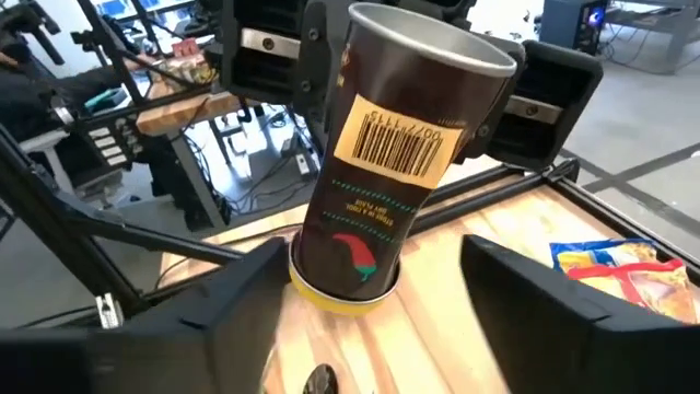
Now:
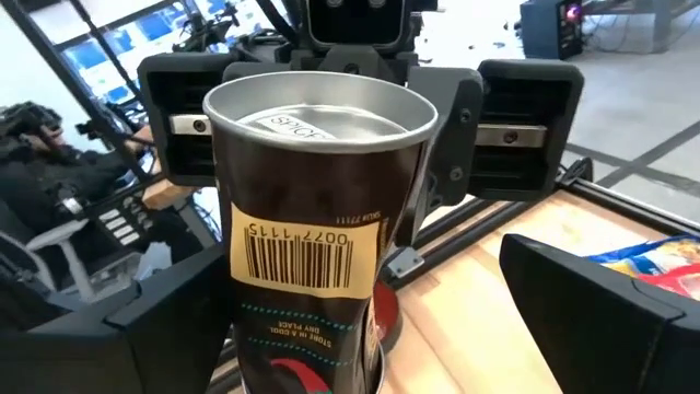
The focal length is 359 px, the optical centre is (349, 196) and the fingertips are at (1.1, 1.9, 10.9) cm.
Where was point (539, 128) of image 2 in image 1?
[556, 108]
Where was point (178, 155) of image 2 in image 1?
[240, 69]
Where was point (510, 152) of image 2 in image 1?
[526, 125]
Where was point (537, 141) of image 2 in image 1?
[552, 119]
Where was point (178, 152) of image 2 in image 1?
[240, 66]
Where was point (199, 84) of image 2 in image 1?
[274, 6]
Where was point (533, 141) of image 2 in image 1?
[548, 118]
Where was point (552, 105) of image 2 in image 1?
[571, 91]
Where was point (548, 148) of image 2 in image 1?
[559, 127]
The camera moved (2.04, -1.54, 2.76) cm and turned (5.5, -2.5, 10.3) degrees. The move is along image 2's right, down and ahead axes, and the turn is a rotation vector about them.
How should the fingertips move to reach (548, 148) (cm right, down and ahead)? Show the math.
Match in image 1: (559, 127)
Lens distortion: small
Without the rotation = (559, 127) rotated by (-5.5, 2.5, -10.3) degrees = (563, 123)
Shift in y = 123 - 148 = -25 px
Pixels from centre = 123 - 196 = -73 px
Depth = (focal length * move down - pixels from centre * move ahead) / shift = (359 * (-1.54) - (-73) * 2.76) / (-25) = (-552.86 - (-201.48)) / (-25) = -351.38 / (-25) = 14.1 cm
Right of the camera = (x - centre x) * depth / focal length = (548 - 349) * 14.1 / 359 = 7.8 cm
Down from the camera = (y - centre y) * depth / focal length = (148 - 196) * 14.1 / 359 = -1.9 cm
From the fingertips = (right, down, depth) - fingertips = (7.8, -1.9, 14.1) - (1.1, 1.9, 10.9) = (6.7, -3.8, 3.2) cm
Between the fingers? no
